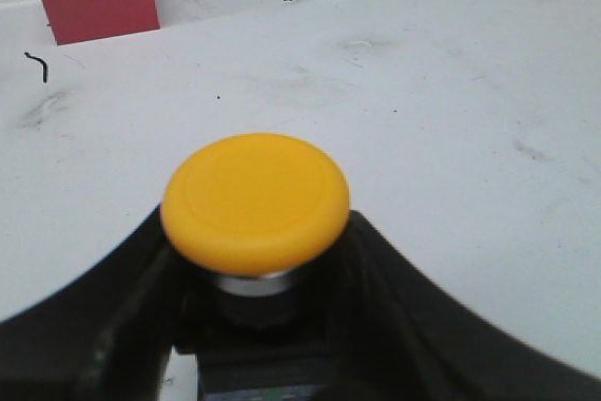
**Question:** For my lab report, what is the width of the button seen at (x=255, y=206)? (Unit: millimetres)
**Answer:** 38 mm

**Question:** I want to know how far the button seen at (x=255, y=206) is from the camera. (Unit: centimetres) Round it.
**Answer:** 10 cm

